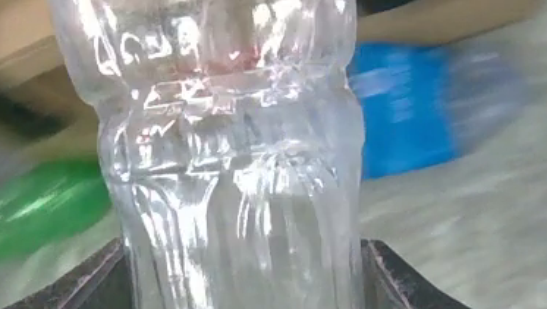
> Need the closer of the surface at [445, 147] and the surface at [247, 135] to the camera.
The surface at [247, 135] is nearer.
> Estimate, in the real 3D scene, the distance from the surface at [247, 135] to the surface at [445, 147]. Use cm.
My estimate is 28.3 cm.
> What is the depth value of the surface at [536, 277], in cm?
Around 36.0 cm.
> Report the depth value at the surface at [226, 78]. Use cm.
About 13.2 cm.
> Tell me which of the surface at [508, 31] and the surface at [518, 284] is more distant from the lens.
I'd go with the surface at [508, 31].
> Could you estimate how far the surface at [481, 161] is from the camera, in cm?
Somewhere near 40.3 cm.
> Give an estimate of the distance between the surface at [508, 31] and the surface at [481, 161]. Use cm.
I get 9.8 cm.
